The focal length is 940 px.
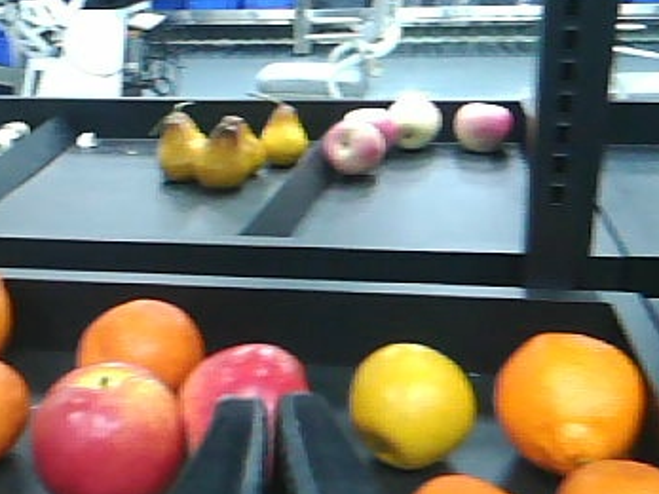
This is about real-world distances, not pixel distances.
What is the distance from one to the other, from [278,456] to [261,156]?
1.25m

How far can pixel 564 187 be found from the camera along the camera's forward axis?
0.76 metres

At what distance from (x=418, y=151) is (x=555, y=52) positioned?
28.98 inches

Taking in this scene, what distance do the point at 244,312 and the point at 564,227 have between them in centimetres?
27.0

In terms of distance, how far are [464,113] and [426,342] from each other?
2.398ft

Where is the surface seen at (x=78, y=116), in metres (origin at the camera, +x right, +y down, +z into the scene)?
(-0.420, -0.219, 1.562)

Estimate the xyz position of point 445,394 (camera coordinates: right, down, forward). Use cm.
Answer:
(7.6, 9.7, 62.7)

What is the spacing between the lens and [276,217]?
1.12 meters

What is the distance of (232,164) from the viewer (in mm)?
1263

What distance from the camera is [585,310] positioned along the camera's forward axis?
0.76 meters

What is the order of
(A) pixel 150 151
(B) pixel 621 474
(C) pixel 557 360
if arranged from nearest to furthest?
(B) pixel 621 474, (C) pixel 557 360, (A) pixel 150 151

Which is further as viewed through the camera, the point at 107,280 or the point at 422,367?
the point at 107,280

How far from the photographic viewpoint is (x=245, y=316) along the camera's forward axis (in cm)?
79.1

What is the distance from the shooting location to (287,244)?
34.65 inches

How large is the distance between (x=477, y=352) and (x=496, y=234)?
0.36 m

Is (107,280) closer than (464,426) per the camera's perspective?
No

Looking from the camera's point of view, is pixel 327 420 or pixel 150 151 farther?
pixel 150 151

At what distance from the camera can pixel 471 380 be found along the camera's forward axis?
2.550ft

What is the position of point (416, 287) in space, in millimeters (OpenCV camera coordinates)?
(72, 34, 782)

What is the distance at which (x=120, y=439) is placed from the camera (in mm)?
561

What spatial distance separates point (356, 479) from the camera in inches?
3.77

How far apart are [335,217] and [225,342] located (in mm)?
408

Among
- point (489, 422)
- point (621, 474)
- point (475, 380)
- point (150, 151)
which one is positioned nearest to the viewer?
point (621, 474)
